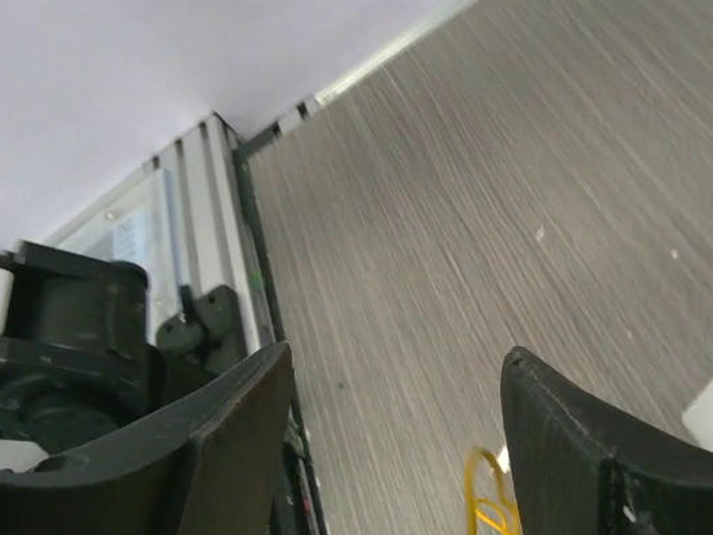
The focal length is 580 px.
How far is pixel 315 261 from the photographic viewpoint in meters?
0.395

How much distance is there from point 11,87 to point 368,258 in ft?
1.142

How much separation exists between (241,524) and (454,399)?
0.653 feet

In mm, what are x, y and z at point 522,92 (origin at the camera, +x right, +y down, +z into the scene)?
(107, -112, 367)

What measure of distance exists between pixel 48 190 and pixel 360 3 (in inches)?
13.49

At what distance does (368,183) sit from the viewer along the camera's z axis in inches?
15.88

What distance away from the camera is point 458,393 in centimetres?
29.1

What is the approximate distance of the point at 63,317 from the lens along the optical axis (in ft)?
0.855

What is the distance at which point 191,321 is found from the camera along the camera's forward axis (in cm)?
40.7

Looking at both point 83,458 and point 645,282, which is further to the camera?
point 645,282

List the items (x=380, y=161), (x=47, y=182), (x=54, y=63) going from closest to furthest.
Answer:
(x=380, y=161), (x=54, y=63), (x=47, y=182)

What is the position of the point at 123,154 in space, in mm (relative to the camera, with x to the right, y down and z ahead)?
(-219, -107, 571)

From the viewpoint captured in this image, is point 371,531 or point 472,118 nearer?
point 371,531

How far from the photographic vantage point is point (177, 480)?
3.03 inches

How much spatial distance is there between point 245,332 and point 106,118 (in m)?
0.274

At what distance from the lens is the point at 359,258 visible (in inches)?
14.75

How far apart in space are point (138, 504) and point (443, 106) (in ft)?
1.217

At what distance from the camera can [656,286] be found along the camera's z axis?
261mm

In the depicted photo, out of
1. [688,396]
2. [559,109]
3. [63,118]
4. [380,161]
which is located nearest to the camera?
[688,396]

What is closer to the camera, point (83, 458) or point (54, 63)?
point (83, 458)

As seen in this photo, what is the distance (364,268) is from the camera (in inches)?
14.47

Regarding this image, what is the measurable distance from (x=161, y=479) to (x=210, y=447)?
0.017 metres

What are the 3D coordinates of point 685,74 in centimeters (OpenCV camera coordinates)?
(18.2, -10.7, 30.7)
